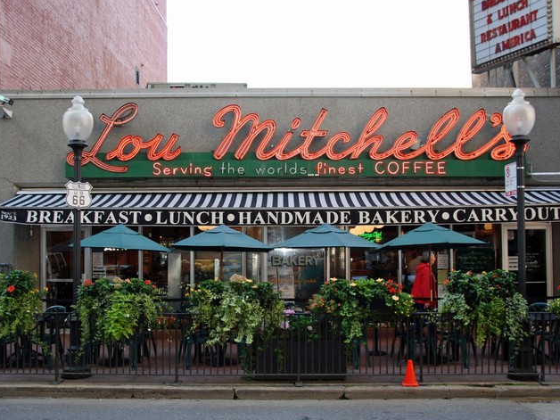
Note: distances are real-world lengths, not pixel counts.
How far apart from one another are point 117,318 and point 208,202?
553cm

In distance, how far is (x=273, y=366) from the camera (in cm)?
911

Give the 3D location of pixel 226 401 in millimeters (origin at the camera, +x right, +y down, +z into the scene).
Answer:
(-745, 2694, 8499)

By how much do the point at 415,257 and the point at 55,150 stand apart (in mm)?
9410

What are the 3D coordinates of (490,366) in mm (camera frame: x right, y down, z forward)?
(3455, 2568, 9946)

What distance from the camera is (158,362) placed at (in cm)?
1086

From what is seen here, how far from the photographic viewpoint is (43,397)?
8.72 meters

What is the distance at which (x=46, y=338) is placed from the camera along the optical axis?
989 cm

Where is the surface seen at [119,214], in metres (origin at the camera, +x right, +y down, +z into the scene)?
(-3.64, 0.10, 13.68)

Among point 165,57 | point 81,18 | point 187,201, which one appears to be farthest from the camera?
point 165,57

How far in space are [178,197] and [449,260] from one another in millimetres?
6828

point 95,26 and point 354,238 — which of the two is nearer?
point 354,238

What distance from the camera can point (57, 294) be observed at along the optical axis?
15.2m

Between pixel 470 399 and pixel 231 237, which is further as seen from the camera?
pixel 231 237

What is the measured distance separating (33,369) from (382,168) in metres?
8.96

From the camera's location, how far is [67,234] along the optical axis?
15.2 m

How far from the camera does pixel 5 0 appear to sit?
15.8m

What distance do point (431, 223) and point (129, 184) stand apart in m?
7.37

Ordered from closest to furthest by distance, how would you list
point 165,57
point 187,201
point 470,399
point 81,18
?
point 470,399 < point 187,201 < point 81,18 < point 165,57

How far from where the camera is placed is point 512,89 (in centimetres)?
1538

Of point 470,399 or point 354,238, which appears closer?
point 470,399

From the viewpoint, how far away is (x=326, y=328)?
9.03 m

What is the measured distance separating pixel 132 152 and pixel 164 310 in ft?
13.1
